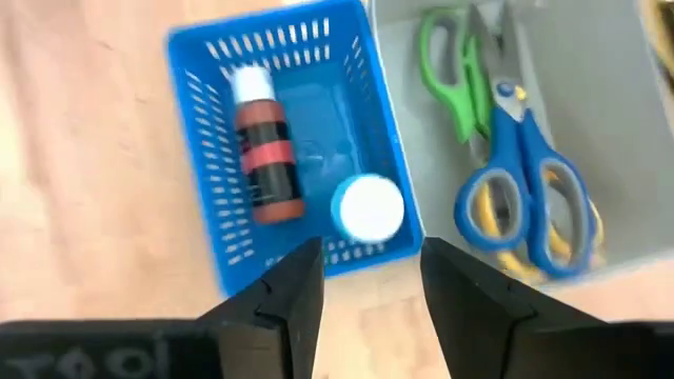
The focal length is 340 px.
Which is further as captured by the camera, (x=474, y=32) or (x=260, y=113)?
(x=474, y=32)

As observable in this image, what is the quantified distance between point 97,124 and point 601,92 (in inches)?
13.01

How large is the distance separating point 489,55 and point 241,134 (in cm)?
17.1

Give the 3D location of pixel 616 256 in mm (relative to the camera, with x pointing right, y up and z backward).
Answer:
(145, -34, -176)

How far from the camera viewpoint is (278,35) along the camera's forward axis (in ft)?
0.675

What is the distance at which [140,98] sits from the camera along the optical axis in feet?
0.782

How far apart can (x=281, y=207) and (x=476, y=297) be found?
0.494 feet

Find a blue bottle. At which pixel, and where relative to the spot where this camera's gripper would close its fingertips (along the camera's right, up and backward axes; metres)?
(368,206), offset (0.002, 0.012, -0.033)

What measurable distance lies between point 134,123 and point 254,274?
137mm

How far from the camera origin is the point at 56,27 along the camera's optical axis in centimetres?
23.7

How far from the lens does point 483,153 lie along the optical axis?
0.213 meters

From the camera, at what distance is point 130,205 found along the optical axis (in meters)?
0.235

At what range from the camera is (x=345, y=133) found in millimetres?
243

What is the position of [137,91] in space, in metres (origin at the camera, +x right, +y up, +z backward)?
(-0.142, 0.071, -0.238)

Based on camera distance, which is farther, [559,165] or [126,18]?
[126,18]

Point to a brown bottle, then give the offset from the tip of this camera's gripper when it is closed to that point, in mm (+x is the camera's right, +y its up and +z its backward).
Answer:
(264, 148), offset (-55, 44, -98)

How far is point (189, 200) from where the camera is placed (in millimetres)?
237

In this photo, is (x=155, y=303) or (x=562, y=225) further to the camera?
(x=155, y=303)

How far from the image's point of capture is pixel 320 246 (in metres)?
0.097
